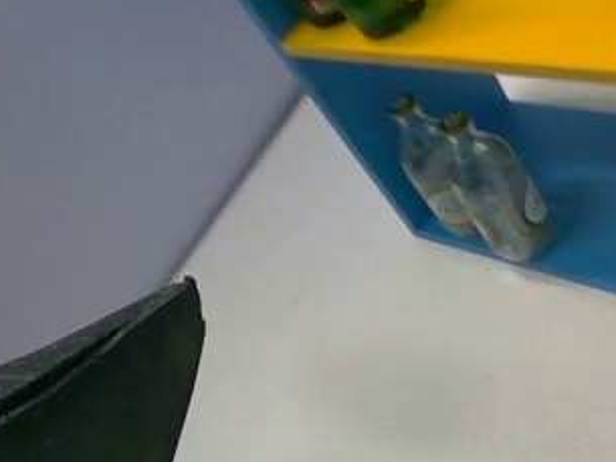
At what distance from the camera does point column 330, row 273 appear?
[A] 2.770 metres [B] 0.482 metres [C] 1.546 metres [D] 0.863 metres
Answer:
[D] 0.863 metres
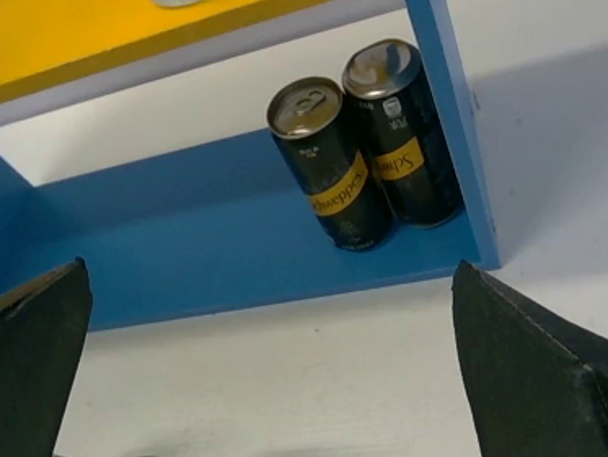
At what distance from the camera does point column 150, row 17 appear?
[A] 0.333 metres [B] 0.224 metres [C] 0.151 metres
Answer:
[A] 0.333 metres
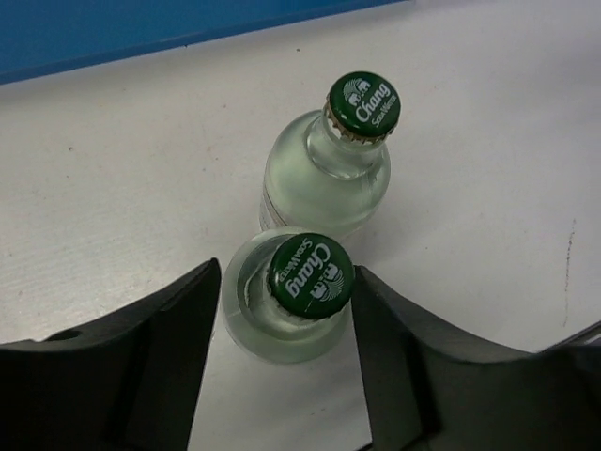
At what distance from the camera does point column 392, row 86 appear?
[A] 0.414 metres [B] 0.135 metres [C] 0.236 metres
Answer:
[B] 0.135 metres
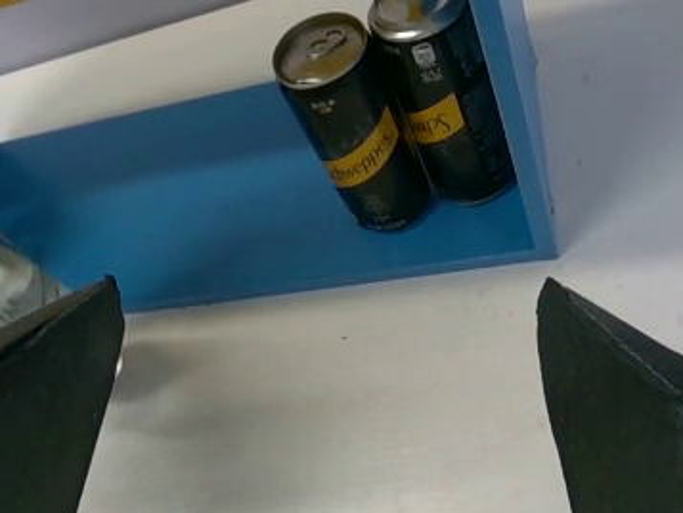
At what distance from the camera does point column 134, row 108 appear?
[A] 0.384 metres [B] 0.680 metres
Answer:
[B] 0.680 metres
